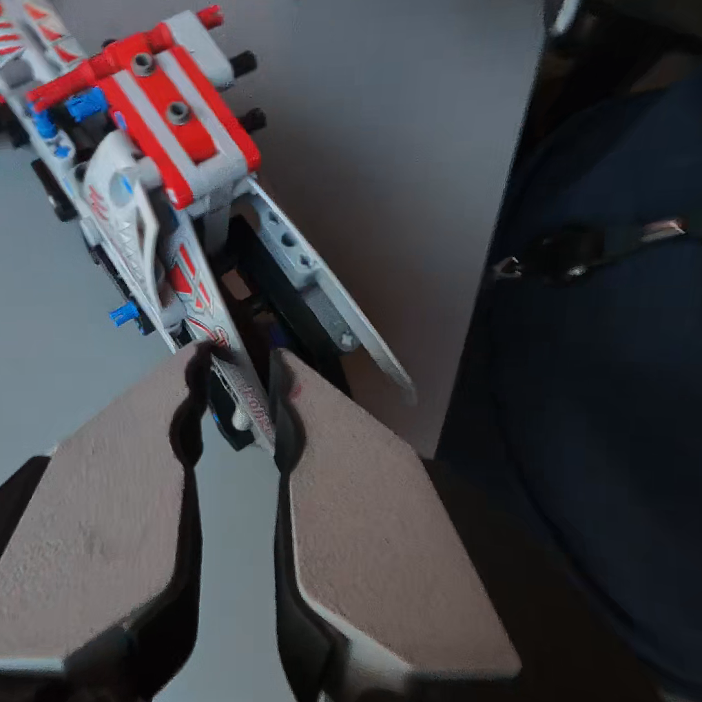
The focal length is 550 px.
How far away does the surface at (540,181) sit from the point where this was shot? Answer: 37.8 cm.
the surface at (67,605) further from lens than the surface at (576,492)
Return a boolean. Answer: False
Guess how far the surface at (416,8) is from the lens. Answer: 29.4 cm.
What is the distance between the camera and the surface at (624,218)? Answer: 32.0 cm.
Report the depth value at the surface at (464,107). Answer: 28.7 cm.
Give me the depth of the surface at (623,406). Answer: 28.9 cm.
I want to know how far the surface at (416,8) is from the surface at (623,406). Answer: 21.2 cm.
